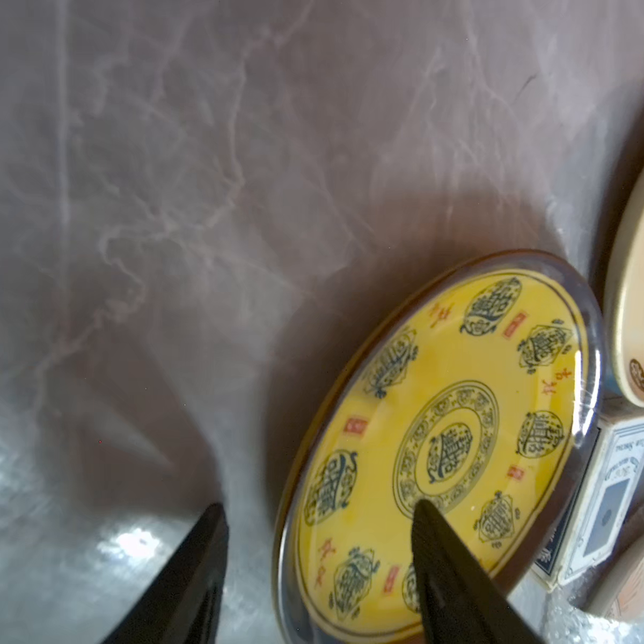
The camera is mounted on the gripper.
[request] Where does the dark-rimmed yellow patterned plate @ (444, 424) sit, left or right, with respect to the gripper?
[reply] That's right.
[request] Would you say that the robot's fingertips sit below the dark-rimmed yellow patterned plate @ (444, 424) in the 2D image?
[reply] Yes.
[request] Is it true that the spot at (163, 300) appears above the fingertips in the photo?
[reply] Yes.
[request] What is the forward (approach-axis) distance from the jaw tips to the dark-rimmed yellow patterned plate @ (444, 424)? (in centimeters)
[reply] Around 3.9cm forward.
